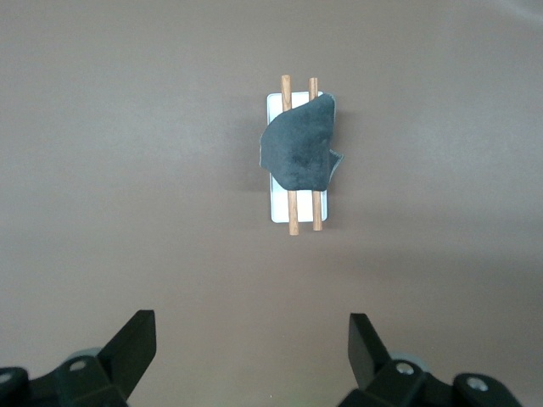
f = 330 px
> open gripper how much for the grey towel near [297, 154]?
11.5 cm
> Give the depth of the grey towel near [297, 154] relative to the camera.
49.2 cm
